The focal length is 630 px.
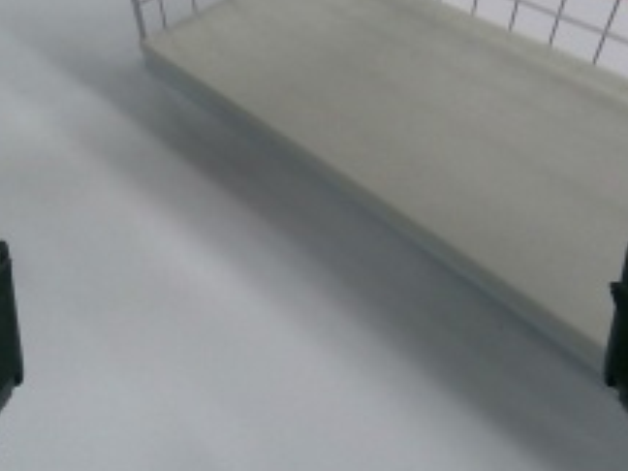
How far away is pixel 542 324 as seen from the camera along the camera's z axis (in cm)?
25.1

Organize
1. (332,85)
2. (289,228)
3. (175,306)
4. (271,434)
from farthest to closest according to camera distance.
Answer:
(332,85)
(289,228)
(175,306)
(271,434)

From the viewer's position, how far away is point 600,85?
335 millimetres

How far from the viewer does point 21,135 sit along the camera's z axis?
13.51 inches

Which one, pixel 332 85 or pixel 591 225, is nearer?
pixel 591 225

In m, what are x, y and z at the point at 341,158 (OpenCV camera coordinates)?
(0.012, -0.037, 0.303)

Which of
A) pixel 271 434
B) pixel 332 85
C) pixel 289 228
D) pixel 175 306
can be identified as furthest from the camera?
pixel 332 85

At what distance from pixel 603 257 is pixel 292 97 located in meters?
0.167

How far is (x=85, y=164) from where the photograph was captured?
32.7 cm

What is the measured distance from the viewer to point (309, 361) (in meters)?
0.251

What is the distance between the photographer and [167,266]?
28.3 cm

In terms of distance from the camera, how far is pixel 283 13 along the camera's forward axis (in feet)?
1.281

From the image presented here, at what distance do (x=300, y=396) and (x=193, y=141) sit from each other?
0.159 metres

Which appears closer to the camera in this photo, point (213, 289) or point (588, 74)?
point (213, 289)

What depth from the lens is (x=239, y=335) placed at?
259mm

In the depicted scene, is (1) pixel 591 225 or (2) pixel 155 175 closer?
(1) pixel 591 225

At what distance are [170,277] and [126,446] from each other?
0.078 metres

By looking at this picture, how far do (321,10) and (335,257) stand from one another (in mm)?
184

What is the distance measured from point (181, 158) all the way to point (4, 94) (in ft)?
0.436

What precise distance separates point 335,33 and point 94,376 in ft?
0.784

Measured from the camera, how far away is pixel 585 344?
0.791 feet

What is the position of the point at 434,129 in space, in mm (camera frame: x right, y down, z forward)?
(58, -52, 316)

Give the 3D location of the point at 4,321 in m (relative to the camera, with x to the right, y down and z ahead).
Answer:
(-0.042, 0.012, 0.082)
